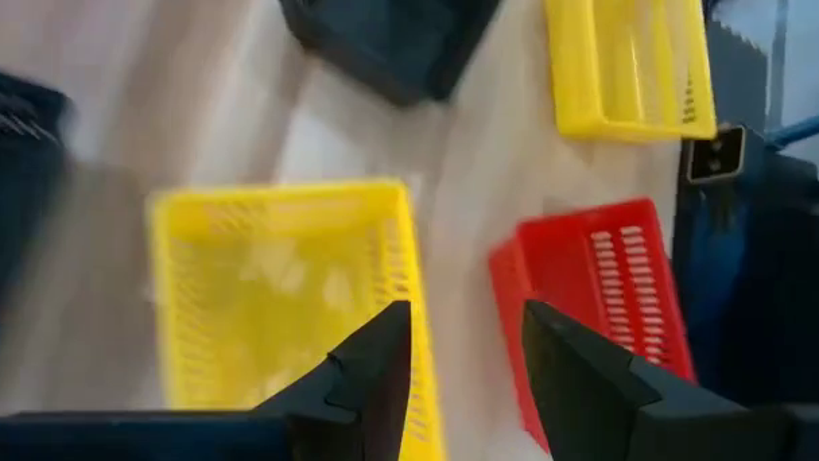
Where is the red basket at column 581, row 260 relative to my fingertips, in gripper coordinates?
Right: 103 mm; down: 69 mm; forward: 214 mm
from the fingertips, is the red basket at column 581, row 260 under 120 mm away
No
